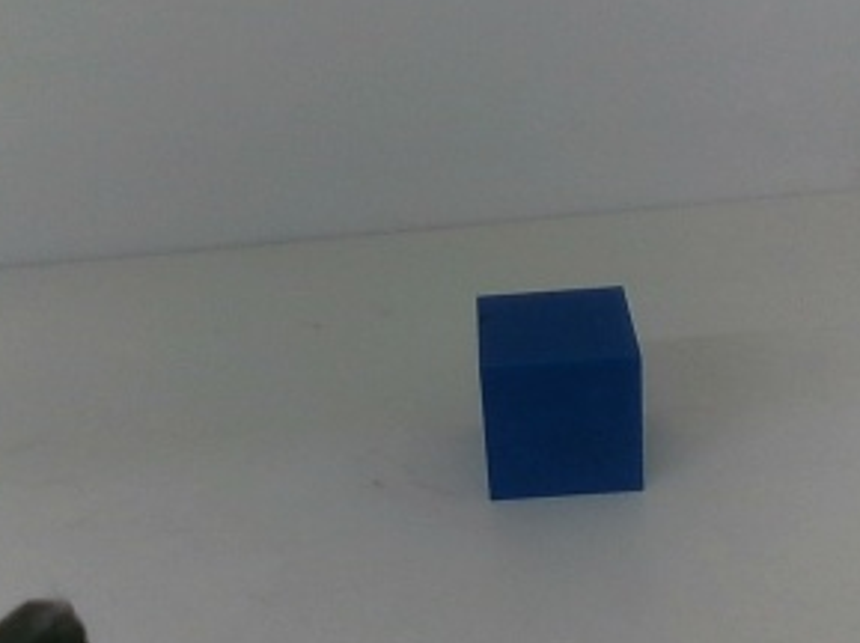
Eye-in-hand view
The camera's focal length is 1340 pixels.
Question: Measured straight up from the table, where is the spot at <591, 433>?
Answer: 24 millimetres

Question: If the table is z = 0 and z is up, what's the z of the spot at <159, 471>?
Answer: 0 millimetres

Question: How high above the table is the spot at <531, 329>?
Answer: 50 millimetres

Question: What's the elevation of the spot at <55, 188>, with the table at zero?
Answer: 36 millimetres

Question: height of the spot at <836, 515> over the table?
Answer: 0 millimetres

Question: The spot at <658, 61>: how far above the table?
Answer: 75 millimetres

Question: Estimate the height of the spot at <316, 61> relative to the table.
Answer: 89 millimetres

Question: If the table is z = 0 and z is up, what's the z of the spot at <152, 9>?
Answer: 118 millimetres

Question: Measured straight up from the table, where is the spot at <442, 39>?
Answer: 94 millimetres

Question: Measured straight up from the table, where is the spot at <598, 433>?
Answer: 23 millimetres

